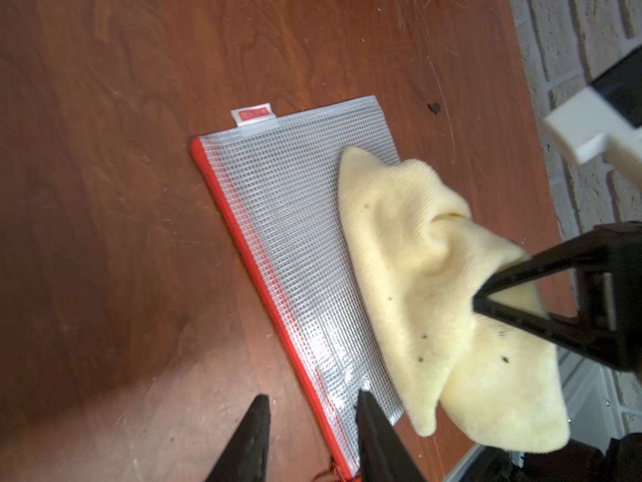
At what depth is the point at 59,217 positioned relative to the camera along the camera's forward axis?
0.431 feet

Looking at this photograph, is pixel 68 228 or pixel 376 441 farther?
pixel 68 228

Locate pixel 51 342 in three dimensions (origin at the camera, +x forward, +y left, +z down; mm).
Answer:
(125, 127, 45)

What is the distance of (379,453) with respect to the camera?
0.065 m

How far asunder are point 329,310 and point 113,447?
13.8 cm

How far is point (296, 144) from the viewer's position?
20.3 cm

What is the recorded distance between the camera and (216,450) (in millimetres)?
155

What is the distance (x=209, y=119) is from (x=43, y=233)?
0.104 m

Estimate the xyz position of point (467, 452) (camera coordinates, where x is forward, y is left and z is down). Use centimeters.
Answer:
(26.1, -14.2, 19.2)

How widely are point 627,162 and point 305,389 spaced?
0.737 feet

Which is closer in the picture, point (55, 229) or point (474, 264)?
point (55, 229)

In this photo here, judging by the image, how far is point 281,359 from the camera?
7.10 inches

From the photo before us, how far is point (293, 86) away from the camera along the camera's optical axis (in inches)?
8.23

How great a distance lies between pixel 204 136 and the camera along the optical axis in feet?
0.557

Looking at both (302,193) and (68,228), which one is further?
(302,193)

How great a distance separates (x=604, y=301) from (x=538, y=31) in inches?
20.60

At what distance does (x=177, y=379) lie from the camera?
0.149m

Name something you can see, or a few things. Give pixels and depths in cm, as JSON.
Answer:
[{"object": "bag", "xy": [282, 233], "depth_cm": 18.9}]
